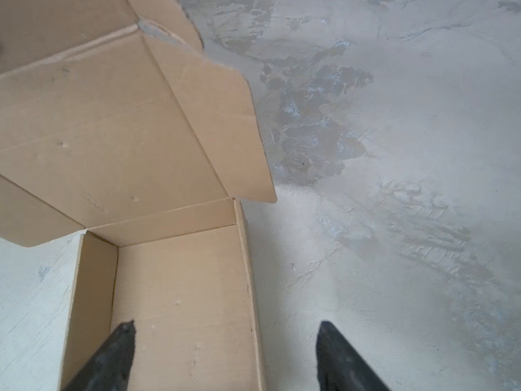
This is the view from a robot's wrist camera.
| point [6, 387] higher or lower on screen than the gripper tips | lower |
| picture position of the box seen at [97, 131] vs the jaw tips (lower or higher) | higher |
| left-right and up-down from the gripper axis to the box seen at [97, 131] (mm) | left 71, then up 36 |
